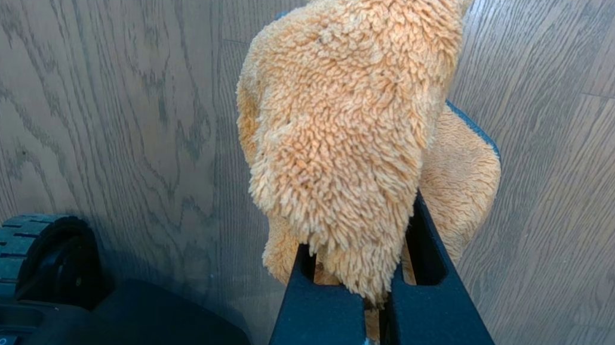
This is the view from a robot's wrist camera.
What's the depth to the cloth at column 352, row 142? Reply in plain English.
The camera is separated from the cloth at column 352, row 142 by 8.6 cm.
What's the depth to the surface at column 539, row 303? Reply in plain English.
The camera is separated from the surface at column 539, row 303 by 50.6 cm.
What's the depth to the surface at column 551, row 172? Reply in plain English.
The camera is separated from the surface at column 551, row 172 by 42.7 cm.
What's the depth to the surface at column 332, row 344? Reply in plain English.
The camera is separated from the surface at column 332, row 344 by 7.1 cm.
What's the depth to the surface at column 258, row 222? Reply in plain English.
The camera is separated from the surface at column 258, row 222 by 48.8 cm.
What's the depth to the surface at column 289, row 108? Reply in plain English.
The camera is separated from the surface at column 289, row 108 by 9.3 cm.
